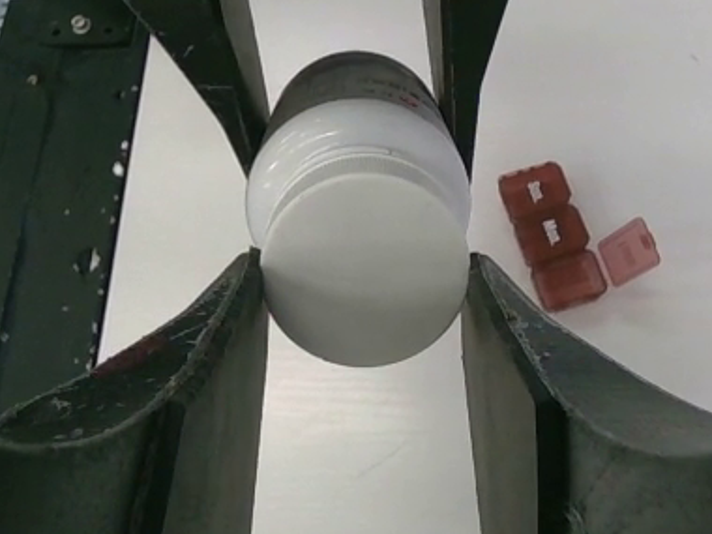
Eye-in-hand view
Give your best guess for how wide the round white cap is. (Unit: inches) Leave out the unit.
1.5
